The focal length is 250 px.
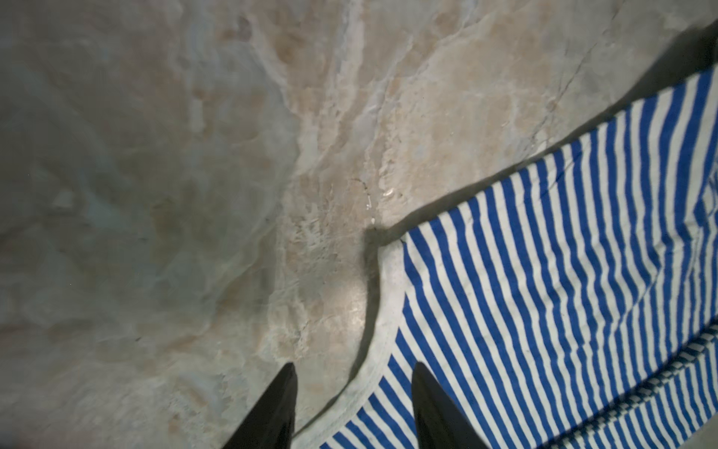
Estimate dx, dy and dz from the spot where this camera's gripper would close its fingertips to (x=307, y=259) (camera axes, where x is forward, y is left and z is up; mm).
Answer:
(25, 22, 37)

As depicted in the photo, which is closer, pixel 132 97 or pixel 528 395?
pixel 132 97

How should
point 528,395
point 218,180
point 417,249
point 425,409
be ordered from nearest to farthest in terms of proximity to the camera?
point 425,409
point 218,180
point 417,249
point 528,395

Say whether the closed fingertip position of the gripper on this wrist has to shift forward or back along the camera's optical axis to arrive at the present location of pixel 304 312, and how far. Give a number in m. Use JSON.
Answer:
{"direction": "forward", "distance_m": 0.033}

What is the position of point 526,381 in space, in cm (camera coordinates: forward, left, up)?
(17.2, -11.8, -9.8)

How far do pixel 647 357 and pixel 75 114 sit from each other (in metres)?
0.36

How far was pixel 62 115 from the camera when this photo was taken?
0.289ft

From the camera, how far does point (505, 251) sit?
0.453 ft

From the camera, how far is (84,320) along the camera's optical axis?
0.11m

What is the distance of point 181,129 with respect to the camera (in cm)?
9.6

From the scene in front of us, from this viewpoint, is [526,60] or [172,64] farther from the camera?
[526,60]

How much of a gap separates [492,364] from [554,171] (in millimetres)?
115

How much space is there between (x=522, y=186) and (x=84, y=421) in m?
0.24

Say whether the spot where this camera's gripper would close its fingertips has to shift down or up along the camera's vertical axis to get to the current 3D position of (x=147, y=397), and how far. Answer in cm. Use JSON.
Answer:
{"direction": "down", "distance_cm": 2.8}

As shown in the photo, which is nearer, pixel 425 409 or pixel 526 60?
pixel 425 409

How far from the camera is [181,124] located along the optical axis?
9.5 cm

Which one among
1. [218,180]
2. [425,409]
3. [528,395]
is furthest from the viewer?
[528,395]

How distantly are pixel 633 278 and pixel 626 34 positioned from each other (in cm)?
13.3

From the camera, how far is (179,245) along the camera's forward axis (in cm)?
10.7

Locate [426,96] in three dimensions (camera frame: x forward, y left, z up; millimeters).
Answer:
(108, -31, 53)

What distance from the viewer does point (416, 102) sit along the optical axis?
10.8cm

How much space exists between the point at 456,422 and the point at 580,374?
0.18 m

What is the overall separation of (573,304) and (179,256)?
222 mm

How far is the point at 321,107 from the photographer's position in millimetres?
102

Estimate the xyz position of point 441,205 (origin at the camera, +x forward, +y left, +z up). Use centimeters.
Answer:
(12.4, -4.2, 1.1)

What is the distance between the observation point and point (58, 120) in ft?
0.29

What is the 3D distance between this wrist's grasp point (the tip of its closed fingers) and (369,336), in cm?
4.6
